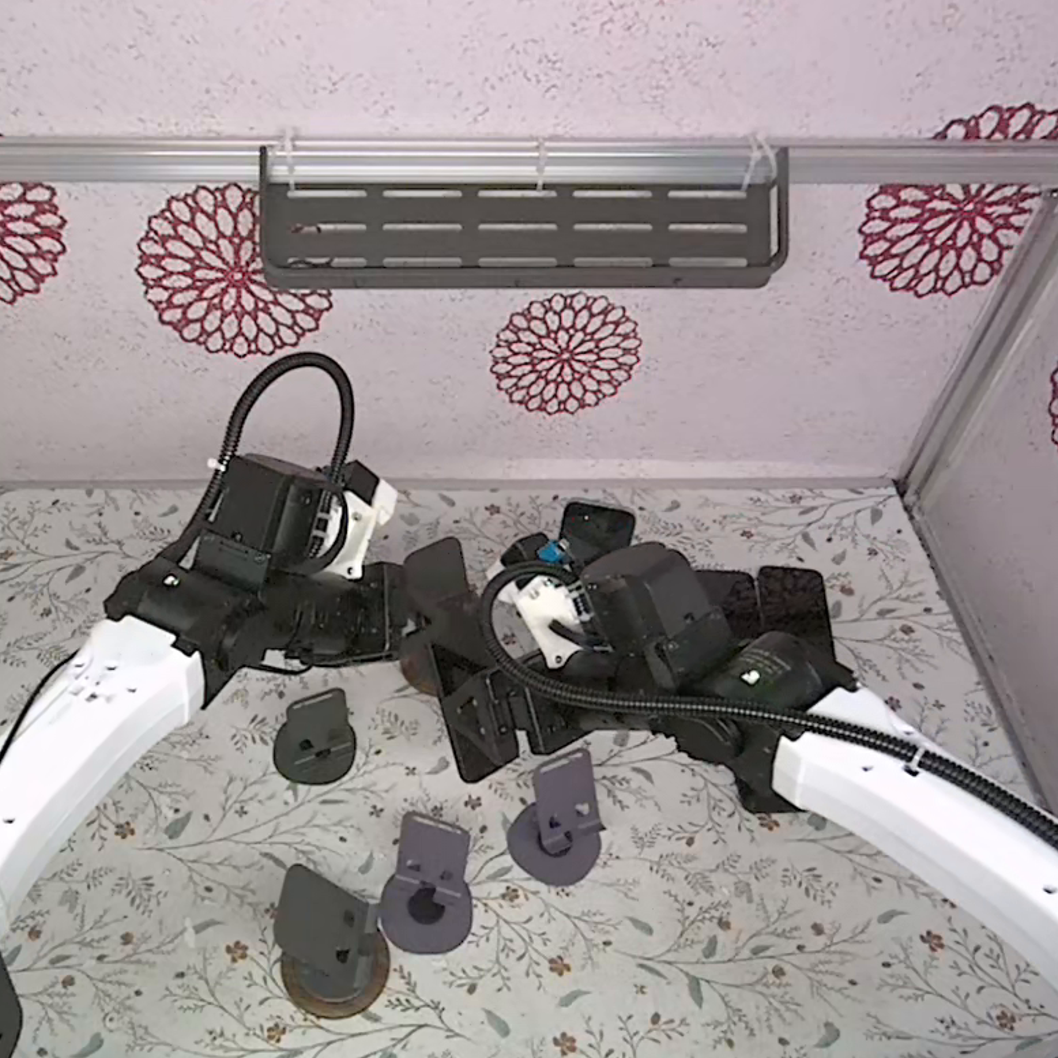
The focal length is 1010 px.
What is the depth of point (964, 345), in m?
1.131
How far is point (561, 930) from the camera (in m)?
0.895
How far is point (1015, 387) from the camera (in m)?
1.107
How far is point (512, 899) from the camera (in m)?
0.911
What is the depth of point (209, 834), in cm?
95.5
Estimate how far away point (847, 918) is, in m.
0.904
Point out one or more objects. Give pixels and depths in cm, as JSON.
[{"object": "grey round right stand", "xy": [556, 839], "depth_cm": 89.2}, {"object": "dark left phone stand", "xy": [316, 744], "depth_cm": 96.1}, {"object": "wooden base phone stand", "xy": [335, 953], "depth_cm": 80.8}, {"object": "grey round phone stand", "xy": [429, 908], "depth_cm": 88.8}]
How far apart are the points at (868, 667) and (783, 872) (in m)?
0.268
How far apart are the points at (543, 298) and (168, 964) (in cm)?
76.4
